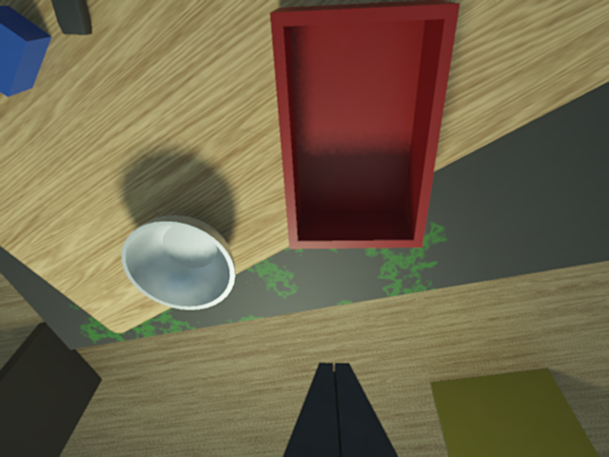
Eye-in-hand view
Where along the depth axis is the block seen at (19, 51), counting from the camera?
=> 22.0 cm or so.
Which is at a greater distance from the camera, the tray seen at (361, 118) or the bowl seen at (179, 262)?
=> The bowl is farther.
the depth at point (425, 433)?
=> Depth: 167.6 cm.
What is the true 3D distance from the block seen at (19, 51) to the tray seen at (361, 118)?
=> About 20.9 cm apart.
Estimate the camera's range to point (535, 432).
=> 123.1 cm or so.
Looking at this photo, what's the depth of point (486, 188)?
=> Depth: 28.5 cm.
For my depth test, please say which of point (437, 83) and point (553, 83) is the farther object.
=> It's point (553, 83).
